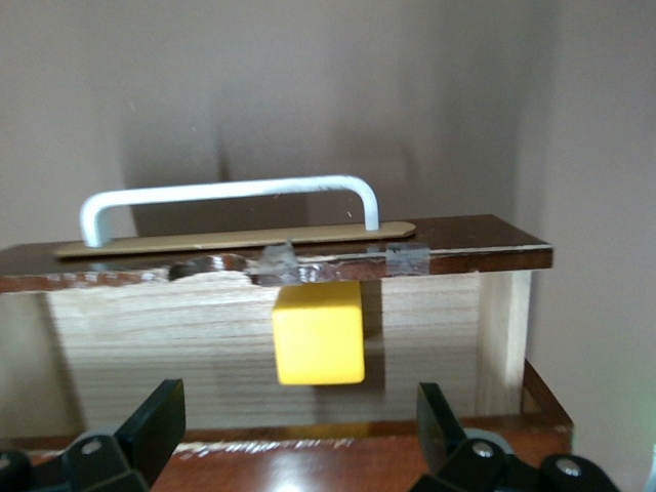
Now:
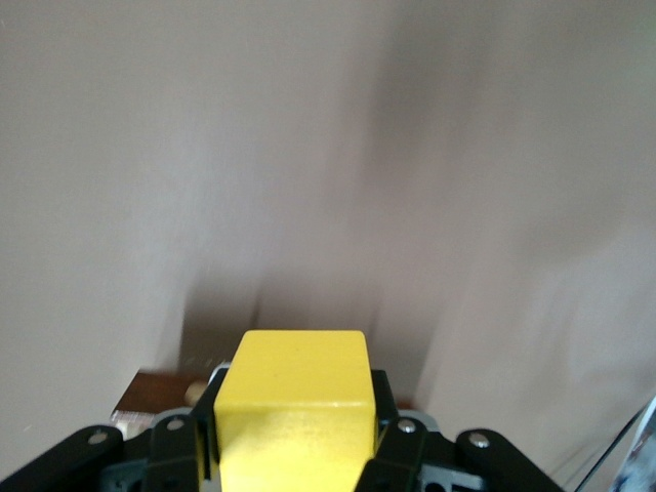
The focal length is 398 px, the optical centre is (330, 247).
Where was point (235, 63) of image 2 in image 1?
out of view
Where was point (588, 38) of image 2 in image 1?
out of view
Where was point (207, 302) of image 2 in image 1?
[148, 160]
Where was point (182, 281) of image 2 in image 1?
[105, 134]
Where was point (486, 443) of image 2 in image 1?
on the gripper
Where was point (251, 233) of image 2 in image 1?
[169, 25]
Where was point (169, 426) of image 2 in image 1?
on the gripper
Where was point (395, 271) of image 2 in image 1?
[414, 25]
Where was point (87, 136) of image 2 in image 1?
out of view
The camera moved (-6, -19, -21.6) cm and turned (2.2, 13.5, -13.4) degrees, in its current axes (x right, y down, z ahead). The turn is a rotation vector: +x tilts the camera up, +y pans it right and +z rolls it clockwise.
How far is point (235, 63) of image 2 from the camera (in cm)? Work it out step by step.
Same point in image 1: out of view, so can't triangulate
Estimated depth ≈ 45.7 cm
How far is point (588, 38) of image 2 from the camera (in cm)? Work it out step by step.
Same point in image 1: out of view, so can't triangulate
Estimated depth ≈ 49.4 cm
